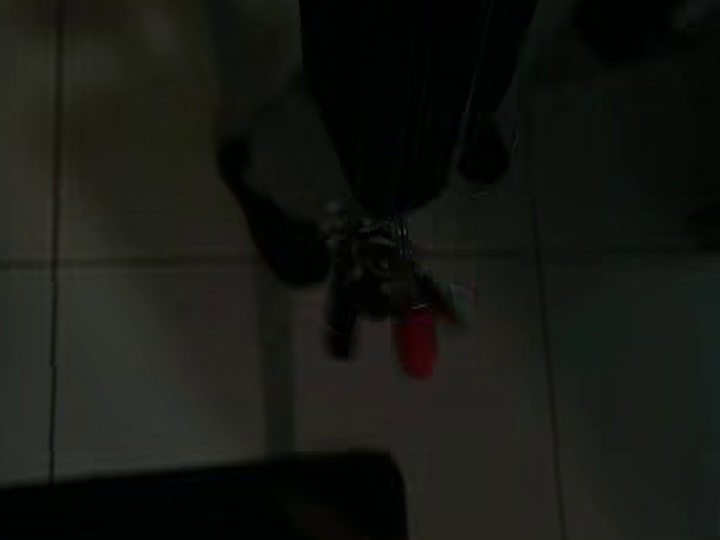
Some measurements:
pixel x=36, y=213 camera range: 21 inches
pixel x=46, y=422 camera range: 20 inches
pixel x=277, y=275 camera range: 22 inches
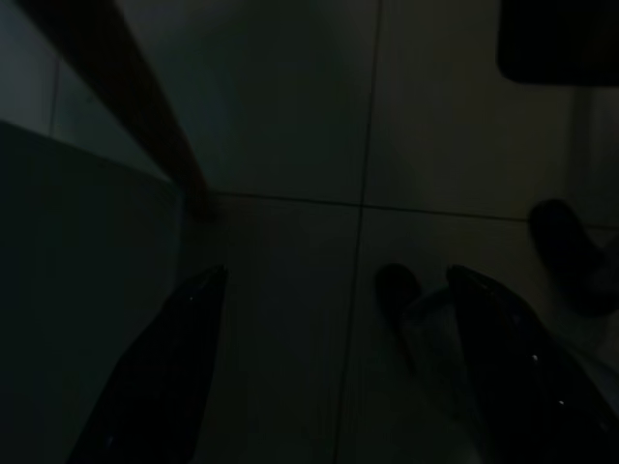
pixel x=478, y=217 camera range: 24 inches
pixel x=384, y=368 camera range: 24 inches
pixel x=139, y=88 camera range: 11 inches
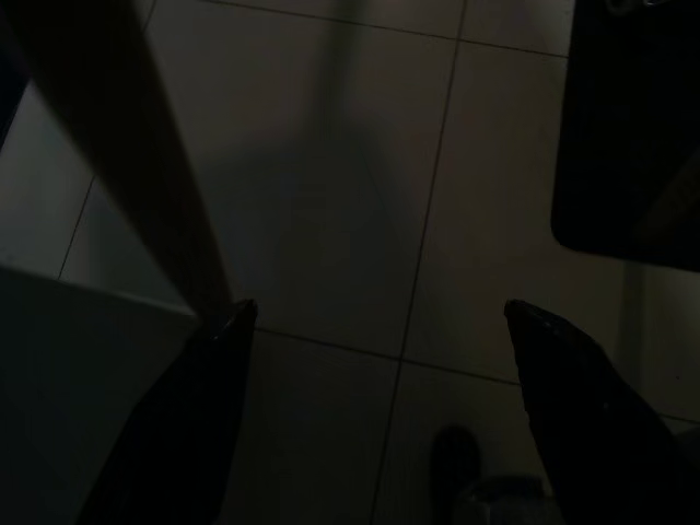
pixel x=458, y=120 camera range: 30 inches
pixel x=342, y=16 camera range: 32 inches
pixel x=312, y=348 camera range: 26 inches
